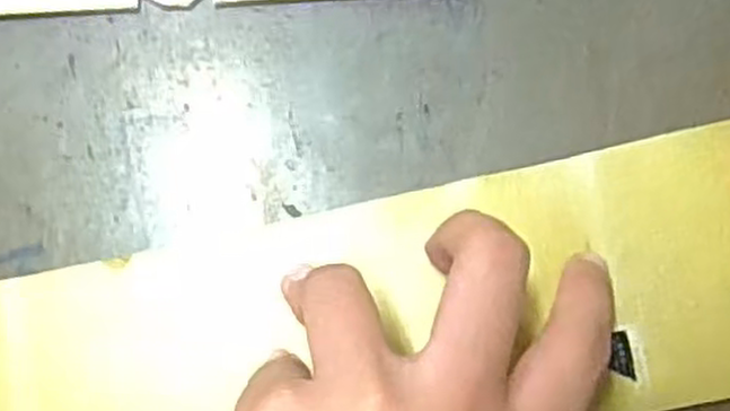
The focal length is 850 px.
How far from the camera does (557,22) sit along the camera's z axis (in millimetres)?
269

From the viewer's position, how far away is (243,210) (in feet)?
0.846

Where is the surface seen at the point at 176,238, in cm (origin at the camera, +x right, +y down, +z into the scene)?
(-5.8, 1.0, 25.6)

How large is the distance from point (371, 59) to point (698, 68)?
0.096 m

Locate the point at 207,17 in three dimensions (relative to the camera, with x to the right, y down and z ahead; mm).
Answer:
(-50, -59, 268)

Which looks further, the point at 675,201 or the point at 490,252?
the point at 675,201

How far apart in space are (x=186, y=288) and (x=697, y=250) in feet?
0.483

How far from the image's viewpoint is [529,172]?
0.260 m

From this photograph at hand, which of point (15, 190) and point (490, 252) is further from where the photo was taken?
point (15, 190)

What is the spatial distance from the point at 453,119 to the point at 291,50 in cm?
5.4

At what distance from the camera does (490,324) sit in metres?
0.190

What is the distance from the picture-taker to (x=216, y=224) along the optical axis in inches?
10.11

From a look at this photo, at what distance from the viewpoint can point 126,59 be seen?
0.266 m

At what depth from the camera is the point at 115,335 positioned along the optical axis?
0.811ft

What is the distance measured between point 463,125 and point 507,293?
0.081m

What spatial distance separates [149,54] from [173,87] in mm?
13

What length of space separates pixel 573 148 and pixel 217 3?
0.117 m

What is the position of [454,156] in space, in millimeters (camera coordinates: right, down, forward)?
(26, -14, 262)

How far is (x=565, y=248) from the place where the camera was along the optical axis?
0.255 m

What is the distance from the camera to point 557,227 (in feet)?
0.841
